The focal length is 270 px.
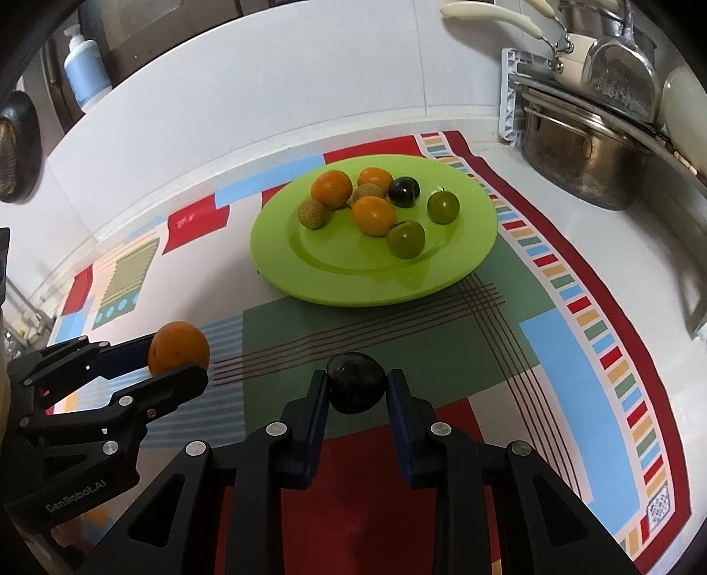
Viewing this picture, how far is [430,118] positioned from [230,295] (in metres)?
0.342

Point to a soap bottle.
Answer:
(85,67)

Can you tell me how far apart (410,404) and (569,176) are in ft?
1.080

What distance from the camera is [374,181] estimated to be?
0.778 ft

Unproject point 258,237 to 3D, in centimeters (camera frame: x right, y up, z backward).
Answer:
(-8.8, 5.9, -22.5)

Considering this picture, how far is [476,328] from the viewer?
0.162 metres

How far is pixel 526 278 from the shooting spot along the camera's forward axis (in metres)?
0.178

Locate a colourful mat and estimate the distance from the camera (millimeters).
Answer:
(574, 353), 136 millimeters

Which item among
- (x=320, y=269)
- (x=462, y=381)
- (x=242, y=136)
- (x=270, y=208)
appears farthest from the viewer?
(x=242, y=136)

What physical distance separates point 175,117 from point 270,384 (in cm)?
34.9

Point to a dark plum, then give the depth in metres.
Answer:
(356,382), 0.111 metres

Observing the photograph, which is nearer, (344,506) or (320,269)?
(344,506)

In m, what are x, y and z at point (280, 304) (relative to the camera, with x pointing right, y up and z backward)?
(-0.058, 0.000, -0.199)

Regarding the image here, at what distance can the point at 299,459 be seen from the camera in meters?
0.069

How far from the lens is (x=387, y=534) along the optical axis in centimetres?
9.9

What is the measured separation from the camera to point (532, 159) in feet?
0.885

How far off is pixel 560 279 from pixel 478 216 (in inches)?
3.40

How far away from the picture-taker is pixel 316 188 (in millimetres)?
235

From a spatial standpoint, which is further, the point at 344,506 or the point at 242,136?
the point at 242,136

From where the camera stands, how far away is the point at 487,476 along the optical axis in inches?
2.49
